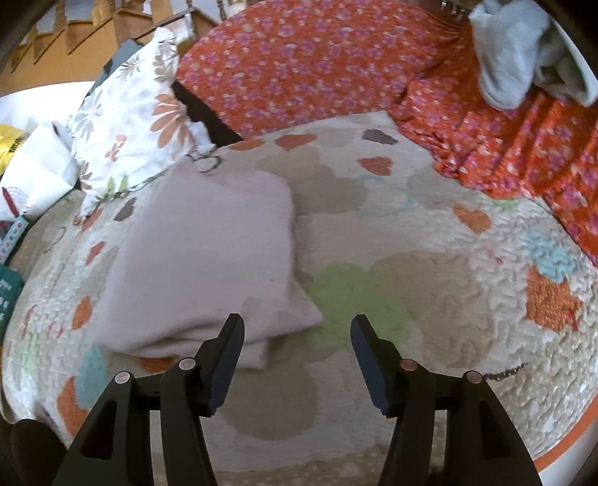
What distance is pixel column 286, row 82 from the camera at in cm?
Looks like 47 centimetres.
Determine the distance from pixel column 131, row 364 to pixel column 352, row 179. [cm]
That's roughly 36 centimetres.
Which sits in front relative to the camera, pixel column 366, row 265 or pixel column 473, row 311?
Looks like pixel column 473, row 311.
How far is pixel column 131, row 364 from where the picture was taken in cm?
About 16 centimetres.
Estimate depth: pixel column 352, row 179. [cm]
About 32 centimetres from the camera.
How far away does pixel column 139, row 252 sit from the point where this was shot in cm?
Estimated at 20 centimetres.
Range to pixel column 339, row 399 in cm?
The depth is 13 centimetres.
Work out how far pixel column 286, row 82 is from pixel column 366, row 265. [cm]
~50 centimetres
